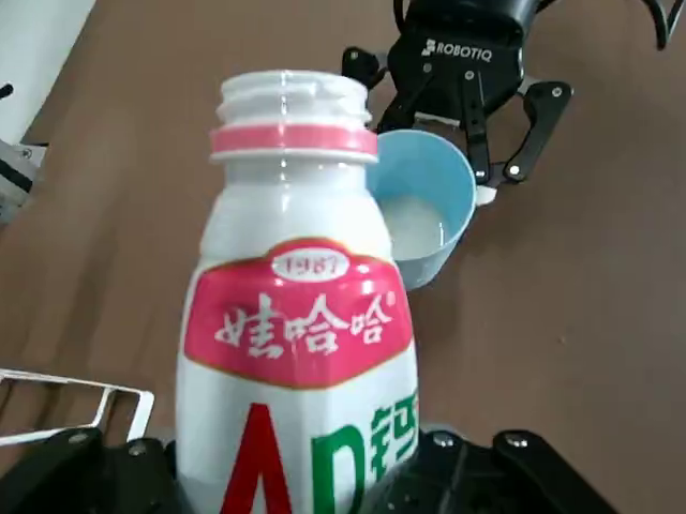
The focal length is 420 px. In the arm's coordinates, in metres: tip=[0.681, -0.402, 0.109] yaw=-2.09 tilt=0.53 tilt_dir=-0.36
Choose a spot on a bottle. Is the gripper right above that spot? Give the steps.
Bottle: pixel (297, 353)
Going straight down, the gripper lands at: (322, 397)
Offset right in the image ≈ 0.008 m, ignoring height (the point only appears left of the landing spot because of the viewpoint)
Offset up in the image ≈ 0.001 m
Image right, in the arm's axes = (cos(yaw), sin(yaw)) = (cos(-2.09), sin(-2.09)) = (-0.496, -0.868)
Image up, in the arm's axes = (-sin(yaw), cos(yaw)) = (0.868, -0.496)
Move = offset right × image right + offset up × image up = 0.008 × (-0.496, -0.868) + 0.001 × (0.868, -0.496) = (-0.003, -0.007) m
Target = tip + move = (0.681, -0.402) + (-0.003, -0.007) = (0.678, -0.409) m
Distance to move = √((-0.003)² + (-0.007)²) = 0.008 m
Lined up (within 0.02 m)? 0.008 < 0.02, so yes
